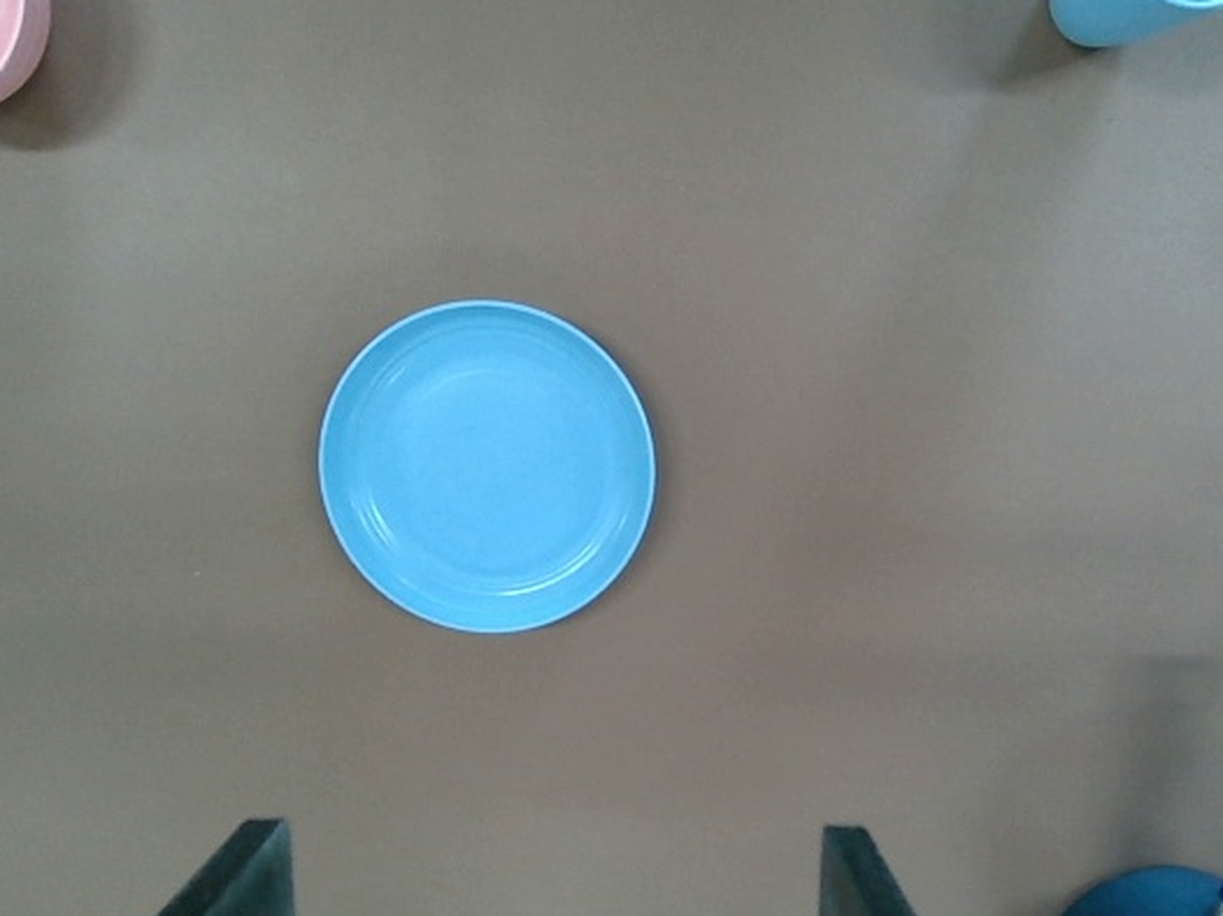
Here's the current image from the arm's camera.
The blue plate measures 20 centimeters across.
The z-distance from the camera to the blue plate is 55 centimeters.
